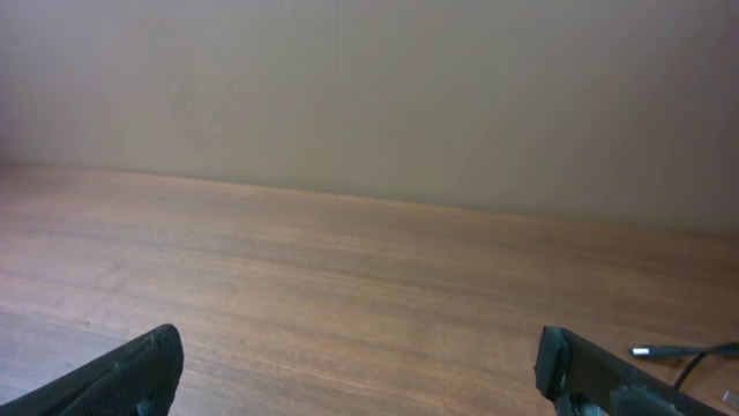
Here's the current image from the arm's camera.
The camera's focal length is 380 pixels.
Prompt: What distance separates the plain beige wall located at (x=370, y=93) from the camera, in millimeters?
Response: about 595 mm

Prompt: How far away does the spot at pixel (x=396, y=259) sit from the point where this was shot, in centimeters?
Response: about 47.9 cm

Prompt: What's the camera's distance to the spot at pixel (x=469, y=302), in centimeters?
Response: about 40.5 cm

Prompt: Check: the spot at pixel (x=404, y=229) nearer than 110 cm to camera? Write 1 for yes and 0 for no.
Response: 1

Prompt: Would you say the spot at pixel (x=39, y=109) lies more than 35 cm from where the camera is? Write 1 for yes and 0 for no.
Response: 1

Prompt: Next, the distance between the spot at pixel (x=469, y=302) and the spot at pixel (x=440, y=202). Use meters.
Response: about 0.265 m

